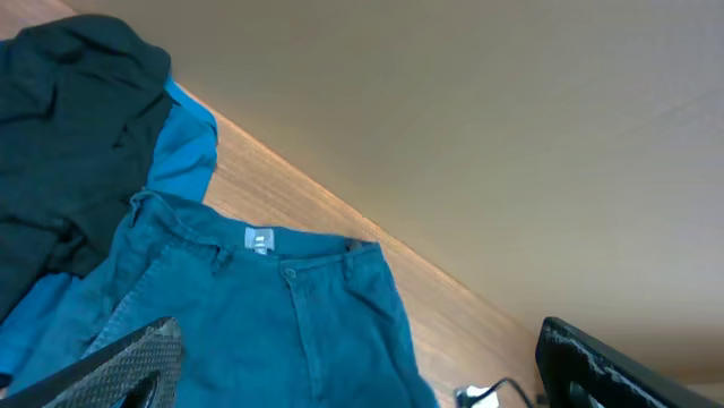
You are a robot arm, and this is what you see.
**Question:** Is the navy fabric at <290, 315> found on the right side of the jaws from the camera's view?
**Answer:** Nope.

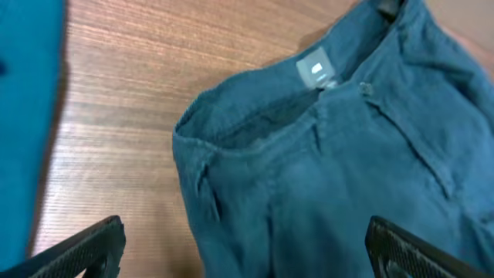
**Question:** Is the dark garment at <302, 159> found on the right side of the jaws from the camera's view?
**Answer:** Yep.

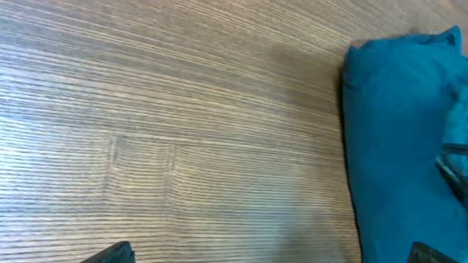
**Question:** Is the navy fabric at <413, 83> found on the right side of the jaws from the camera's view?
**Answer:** Yep.

